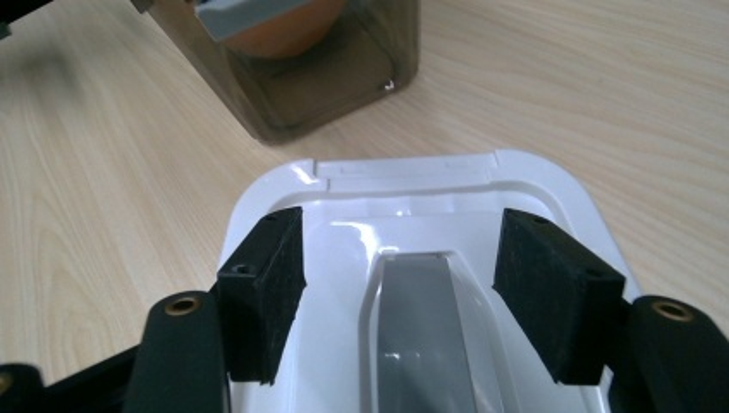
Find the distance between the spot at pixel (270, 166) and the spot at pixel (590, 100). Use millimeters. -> 196 mm or so.
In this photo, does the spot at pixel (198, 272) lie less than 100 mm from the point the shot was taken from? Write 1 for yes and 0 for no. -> 0
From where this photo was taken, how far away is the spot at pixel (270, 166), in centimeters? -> 24.0 cm or so.
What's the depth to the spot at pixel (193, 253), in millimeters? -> Depth: 215 mm.
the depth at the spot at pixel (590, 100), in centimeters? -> Roughly 21.5 cm.
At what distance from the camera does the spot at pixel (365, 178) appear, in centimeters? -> Maybe 18.0 cm.
